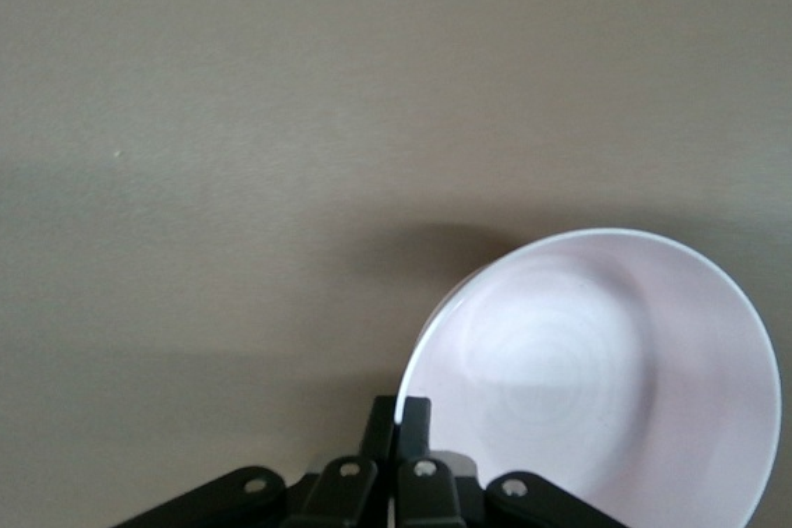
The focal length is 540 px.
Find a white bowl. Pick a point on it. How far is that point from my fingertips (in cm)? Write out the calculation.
Where the fingertips would meet: at (400, 450), depth ~ 16.4 cm
White bowl: at (602, 362), depth ~ 19.9 cm
Ahead = object depth - fingertip depth = 19.9 - 16.4 = 3.5 cm
Right of the fingertips ~ 7.2 cm
Down from the fingertips ~ -1.9 cm
Total distance = sqrt(ahead**2 + right**2 + down**2) = sqrt(3.5**2 + 7.2**2 + (-1.9)**2) = 8.2 cm
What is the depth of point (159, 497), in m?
0.210
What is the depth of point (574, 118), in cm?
20.4
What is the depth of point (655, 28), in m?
0.202
